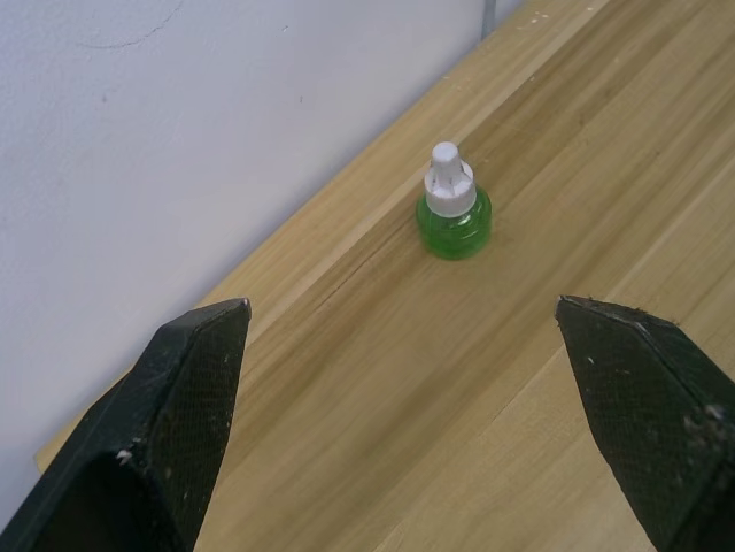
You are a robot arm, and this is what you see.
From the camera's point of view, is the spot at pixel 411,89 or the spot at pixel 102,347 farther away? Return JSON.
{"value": "spot at pixel 411,89"}

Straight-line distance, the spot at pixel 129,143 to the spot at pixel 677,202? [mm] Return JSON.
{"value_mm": 317}

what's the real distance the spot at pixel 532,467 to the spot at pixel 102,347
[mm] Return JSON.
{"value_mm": 270}

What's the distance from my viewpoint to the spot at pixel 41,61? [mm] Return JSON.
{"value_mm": 190}

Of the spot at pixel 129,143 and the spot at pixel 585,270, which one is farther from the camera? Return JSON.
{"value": "spot at pixel 585,270"}

